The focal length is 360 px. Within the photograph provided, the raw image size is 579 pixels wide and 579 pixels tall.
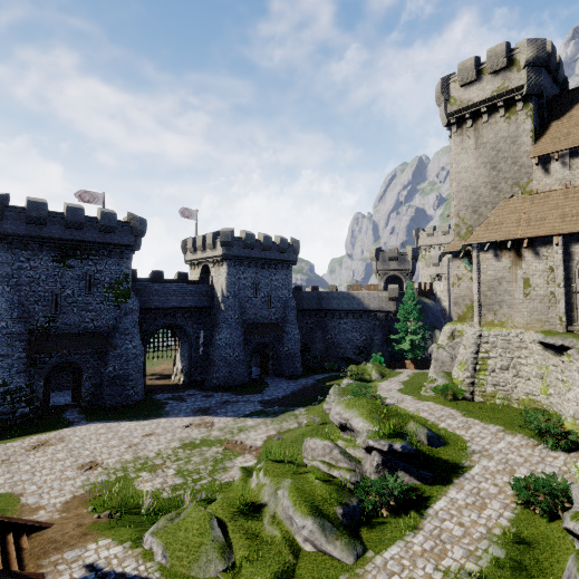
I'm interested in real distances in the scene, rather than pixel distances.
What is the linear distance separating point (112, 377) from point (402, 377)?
25.9 m

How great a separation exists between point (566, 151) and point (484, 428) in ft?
61.3

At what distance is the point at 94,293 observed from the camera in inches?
1276

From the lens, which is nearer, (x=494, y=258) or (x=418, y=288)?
(x=494, y=258)

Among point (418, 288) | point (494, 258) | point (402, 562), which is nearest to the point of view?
point (402, 562)

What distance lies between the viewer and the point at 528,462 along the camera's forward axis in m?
14.0

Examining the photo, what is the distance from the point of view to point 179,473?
19425 millimetres

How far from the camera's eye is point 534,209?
855 inches

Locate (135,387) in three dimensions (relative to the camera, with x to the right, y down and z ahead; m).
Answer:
(-13.97, 8.89, 33.94)

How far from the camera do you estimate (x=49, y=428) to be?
26.8 m

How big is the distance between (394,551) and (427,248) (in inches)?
2531

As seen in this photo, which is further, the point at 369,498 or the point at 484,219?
the point at 484,219

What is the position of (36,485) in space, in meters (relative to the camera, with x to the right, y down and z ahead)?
(-12.17, 9.43, 18.45)

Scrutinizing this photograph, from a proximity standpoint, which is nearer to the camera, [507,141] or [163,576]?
[163,576]

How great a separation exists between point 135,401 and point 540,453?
30959 millimetres

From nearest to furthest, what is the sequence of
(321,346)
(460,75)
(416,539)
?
(416,539) → (460,75) → (321,346)

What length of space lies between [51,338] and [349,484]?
89.7 ft

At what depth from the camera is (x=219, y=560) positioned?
32.9 ft

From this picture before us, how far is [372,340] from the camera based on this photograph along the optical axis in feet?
161

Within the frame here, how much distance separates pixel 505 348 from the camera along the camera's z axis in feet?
71.7

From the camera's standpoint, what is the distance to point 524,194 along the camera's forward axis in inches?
948

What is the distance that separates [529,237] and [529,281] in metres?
2.76

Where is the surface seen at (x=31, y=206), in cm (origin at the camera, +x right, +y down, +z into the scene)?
(-2006, -651, 2870)
